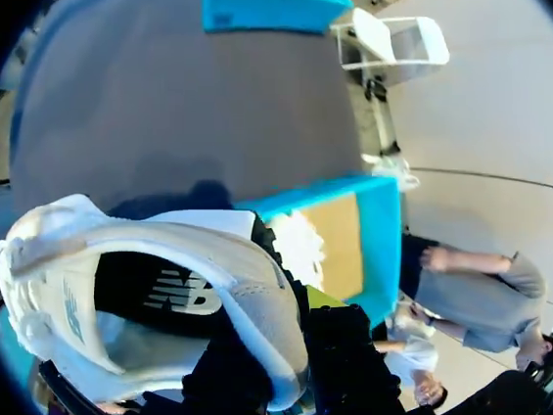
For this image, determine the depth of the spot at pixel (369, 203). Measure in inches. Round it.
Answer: The camera is 18 inches from the spot at pixel (369, 203).
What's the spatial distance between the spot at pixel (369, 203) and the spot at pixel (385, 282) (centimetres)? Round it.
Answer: 22 centimetres
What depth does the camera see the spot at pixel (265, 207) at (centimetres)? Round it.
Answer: The camera is 32 centimetres from the spot at pixel (265, 207).
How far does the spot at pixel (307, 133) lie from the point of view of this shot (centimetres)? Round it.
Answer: It's about 43 centimetres away.
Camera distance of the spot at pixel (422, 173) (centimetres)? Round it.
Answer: About 128 centimetres from the camera.
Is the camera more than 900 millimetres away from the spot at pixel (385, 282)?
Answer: No
